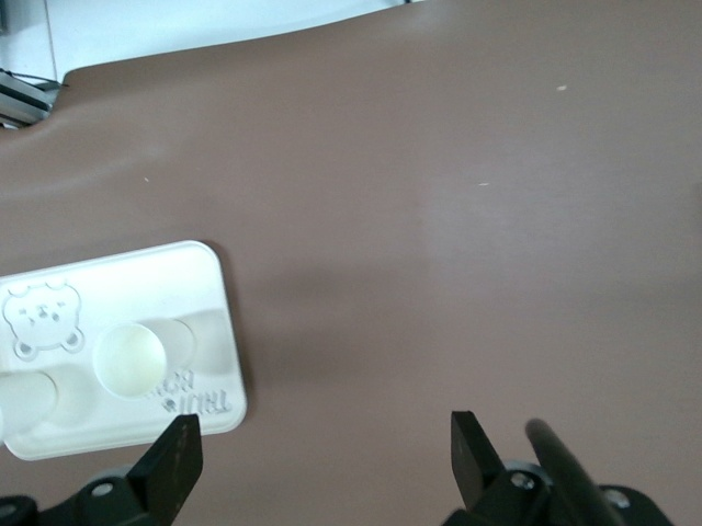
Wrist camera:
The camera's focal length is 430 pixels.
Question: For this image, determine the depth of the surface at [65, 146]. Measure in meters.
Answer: It's about 0.500 m away.

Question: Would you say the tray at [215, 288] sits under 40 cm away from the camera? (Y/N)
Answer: N

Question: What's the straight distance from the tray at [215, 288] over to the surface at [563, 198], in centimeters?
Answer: The distance is about 39.0 cm.

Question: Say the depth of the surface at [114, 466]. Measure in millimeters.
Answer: Close to 506 mm.

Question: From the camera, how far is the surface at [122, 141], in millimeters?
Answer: The surface at [122, 141] sits about 493 mm away.

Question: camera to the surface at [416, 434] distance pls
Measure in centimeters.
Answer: 46.5 cm, roughly.

